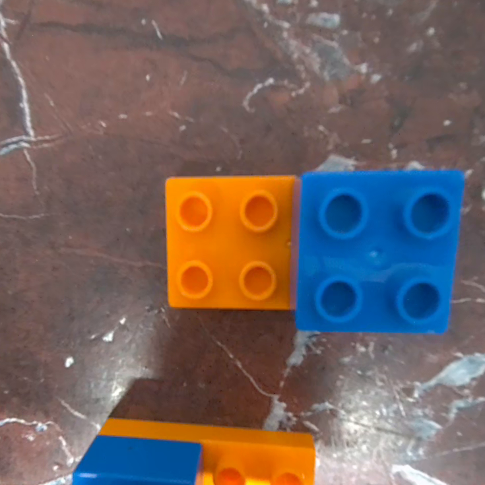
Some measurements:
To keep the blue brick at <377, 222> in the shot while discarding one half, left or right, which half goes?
left
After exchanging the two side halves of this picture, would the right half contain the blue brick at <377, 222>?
no
